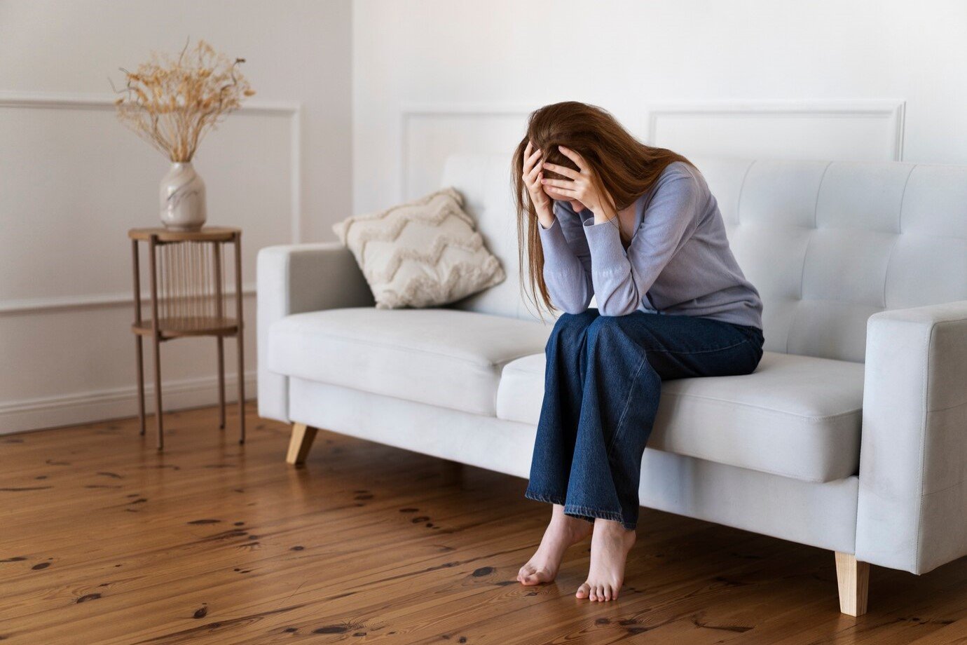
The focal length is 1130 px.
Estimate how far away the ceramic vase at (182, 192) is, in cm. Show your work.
Edge pixels: (182, 162), (182, 229)
Actual size ≈ 21.1 cm
Size in the image = 229 − 162 = 67 px
Distance = focal length × actual size ÷ size in the image = 1130 × 21.1 ÷ 67 = 355.9 cm
